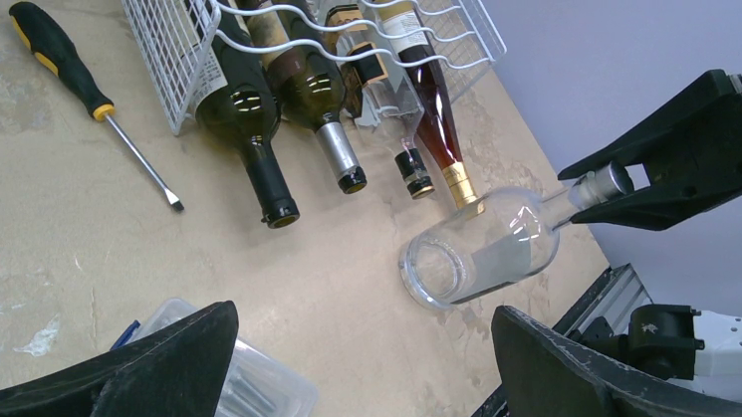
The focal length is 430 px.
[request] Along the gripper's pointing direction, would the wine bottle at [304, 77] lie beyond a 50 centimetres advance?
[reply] No
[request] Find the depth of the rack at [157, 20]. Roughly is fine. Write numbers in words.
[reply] Thirty-seven centimetres
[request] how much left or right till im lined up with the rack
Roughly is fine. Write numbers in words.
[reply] Left: nineteen centimetres
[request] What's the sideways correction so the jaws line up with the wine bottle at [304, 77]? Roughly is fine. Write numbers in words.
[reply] Left: seven centimetres
